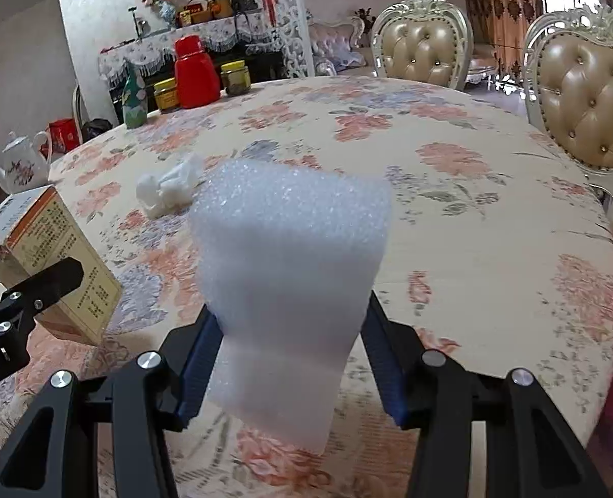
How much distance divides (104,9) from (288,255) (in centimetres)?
320.4

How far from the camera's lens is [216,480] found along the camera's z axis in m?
0.127

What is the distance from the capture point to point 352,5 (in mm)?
3020

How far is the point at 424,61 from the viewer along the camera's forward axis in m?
1.096

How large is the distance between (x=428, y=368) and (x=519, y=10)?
5.849 metres

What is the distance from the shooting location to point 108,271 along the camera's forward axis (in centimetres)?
18.4

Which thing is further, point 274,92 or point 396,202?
point 274,92

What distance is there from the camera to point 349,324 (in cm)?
9.0

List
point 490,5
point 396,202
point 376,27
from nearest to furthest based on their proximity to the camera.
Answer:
point 396,202, point 376,27, point 490,5

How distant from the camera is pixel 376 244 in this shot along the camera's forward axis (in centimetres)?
7.7

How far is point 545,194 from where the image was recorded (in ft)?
0.908

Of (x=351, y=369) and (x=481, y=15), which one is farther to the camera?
(x=481, y=15)

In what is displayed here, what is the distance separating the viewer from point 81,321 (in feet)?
0.501

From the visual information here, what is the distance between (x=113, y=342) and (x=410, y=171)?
0.355 m

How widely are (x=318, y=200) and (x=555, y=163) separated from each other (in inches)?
17.39

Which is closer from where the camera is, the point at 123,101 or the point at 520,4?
the point at 123,101

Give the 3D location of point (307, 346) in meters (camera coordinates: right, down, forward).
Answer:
(0.000, 0.032, 0.099)

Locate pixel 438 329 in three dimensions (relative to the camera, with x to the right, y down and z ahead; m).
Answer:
(0.085, 0.053, 0.186)

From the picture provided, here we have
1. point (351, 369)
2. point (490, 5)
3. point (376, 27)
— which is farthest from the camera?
point (490, 5)

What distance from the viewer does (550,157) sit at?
0.345 metres

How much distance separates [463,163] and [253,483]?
39.2 cm

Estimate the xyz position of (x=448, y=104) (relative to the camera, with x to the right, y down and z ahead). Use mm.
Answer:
(311, -304, 578)

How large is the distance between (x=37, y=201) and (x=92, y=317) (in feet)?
0.265
